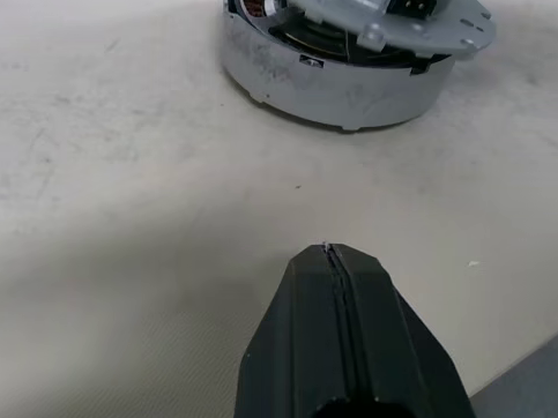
**How far away does the motor housing located at 335,88 sit from the point where this was shot?**
approximately 149 mm

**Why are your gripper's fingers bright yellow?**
They aren't yellow; they're black.

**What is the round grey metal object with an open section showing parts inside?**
It looks like a motor or a similar mechanical part in a metal housing.

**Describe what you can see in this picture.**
Your dark gripper points across a pale, scuffed surface towards a round grey metal part with some of its insides exposed.

**Quick one: depth of point 367,328?**
approximately 63 mm

